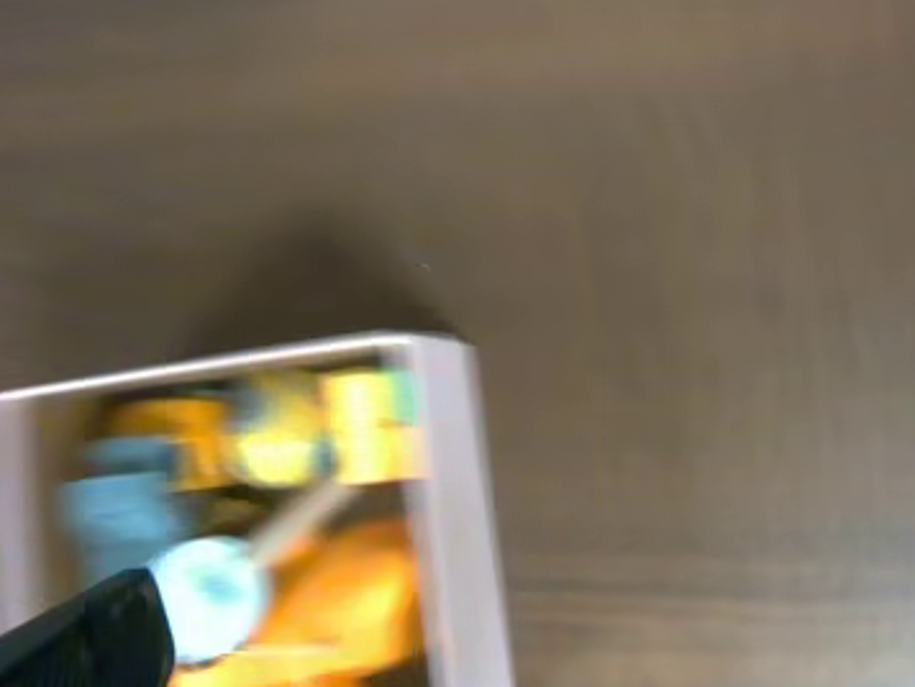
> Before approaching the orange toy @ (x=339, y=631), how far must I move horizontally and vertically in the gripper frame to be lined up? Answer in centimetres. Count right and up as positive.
-10.1, -20.3
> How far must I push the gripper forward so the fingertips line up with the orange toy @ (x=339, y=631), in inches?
7.7
